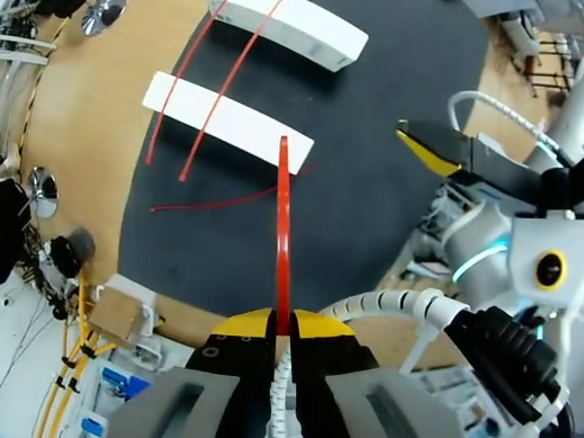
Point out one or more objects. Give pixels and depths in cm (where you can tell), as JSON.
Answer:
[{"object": "red tape", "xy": [282, 223]}, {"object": "dark counter", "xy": [394, 76], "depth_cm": 43.3}]

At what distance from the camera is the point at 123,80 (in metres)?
0.900

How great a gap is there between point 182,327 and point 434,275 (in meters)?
1.783

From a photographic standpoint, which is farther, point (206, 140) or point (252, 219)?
point (252, 219)

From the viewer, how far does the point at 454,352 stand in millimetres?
2366

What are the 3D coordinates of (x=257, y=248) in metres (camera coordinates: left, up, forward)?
(0.079, -0.067, 0.536)

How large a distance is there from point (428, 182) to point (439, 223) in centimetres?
88.4

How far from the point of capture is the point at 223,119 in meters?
0.322

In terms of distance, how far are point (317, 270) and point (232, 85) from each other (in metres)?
0.467

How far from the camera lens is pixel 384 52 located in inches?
16.09

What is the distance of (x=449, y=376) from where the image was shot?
2225 mm

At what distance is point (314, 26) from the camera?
28.5 centimetres

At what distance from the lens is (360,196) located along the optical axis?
530 millimetres

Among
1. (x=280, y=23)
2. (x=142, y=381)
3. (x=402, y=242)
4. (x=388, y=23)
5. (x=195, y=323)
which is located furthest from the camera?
(x=195, y=323)

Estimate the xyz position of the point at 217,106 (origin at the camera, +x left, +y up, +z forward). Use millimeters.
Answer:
(110, 166, 313)

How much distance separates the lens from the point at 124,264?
495 millimetres

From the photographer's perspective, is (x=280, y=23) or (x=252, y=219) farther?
(x=252, y=219)

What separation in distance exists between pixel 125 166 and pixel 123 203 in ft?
0.746
